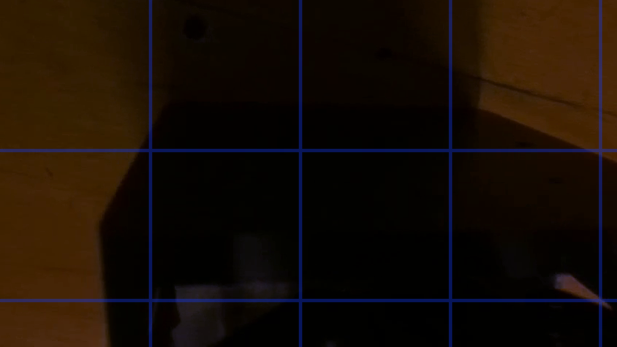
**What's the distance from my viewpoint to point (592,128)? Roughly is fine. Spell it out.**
Two hundred forty-eight millimetres.

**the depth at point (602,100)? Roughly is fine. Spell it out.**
Two hundred forty-four millimetres.

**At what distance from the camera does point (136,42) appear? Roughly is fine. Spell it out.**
Two hundred nine millimetres.

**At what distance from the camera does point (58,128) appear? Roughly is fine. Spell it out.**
Two hundred sixteen millimetres.

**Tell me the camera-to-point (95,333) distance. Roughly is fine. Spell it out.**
Two hundred forty-seven millimetres.

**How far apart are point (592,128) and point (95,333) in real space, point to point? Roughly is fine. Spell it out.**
Two hundred forty-nine millimetres.

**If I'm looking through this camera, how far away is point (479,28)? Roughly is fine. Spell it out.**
Two hundred twenty-six millimetres.

